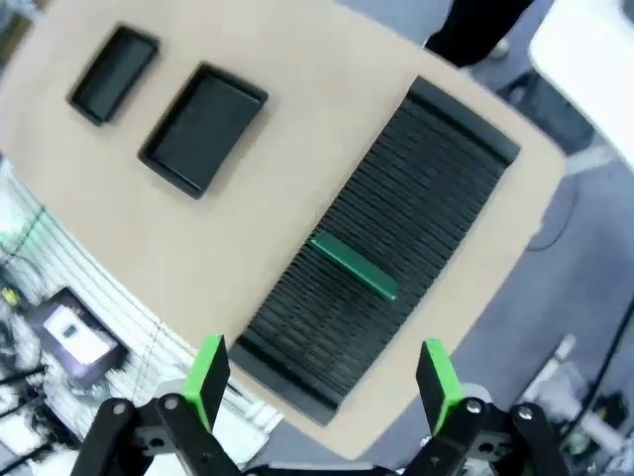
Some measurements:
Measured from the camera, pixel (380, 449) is 54.5 in away.
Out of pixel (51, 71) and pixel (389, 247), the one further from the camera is pixel (51, 71).
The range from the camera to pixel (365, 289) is 18.9 in.
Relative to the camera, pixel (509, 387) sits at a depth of 52.5 in.
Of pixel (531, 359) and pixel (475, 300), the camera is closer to pixel (475, 300).
